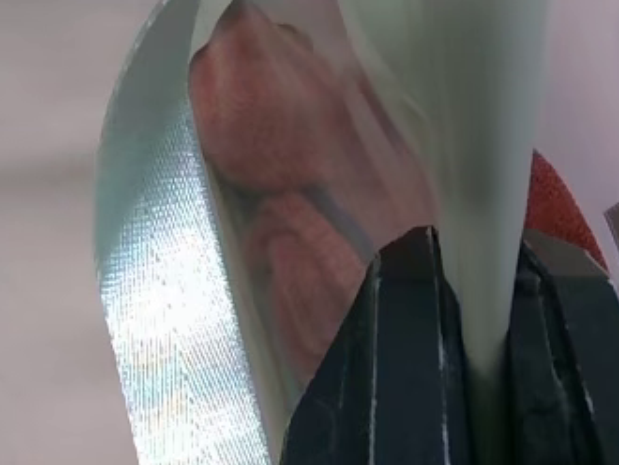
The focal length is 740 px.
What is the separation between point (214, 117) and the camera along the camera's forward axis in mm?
146

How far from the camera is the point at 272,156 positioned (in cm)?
14.1

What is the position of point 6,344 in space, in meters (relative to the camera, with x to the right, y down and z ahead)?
(-0.074, 0.027, 0.192)

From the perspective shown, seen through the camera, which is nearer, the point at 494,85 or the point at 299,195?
the point at 494,85

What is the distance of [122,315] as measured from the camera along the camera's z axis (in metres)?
0.133

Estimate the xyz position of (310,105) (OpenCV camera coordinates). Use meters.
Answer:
(0.000, -0.024, 0.137)

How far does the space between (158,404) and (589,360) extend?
0.086 m

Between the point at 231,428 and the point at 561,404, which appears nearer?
the point at 561,404

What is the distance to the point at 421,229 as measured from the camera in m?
0.078

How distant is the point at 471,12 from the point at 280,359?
8.4cm

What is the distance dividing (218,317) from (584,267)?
73mm

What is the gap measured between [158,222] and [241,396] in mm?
33

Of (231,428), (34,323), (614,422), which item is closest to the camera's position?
(614,422)

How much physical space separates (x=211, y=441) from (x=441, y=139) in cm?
8.0

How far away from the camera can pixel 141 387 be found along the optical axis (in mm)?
132

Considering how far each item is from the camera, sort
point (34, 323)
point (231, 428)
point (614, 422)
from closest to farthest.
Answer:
point (614, 422) → point (231, 428) → point (34, 323)

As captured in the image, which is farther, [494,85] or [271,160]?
[271,160]

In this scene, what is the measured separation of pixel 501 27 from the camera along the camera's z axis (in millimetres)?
63

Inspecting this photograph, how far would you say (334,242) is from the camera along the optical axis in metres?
0.133

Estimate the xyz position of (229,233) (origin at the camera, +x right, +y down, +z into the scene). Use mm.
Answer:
(-14, 0, 138)

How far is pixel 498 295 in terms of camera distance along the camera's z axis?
6.8cm

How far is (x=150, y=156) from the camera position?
0.131 metres
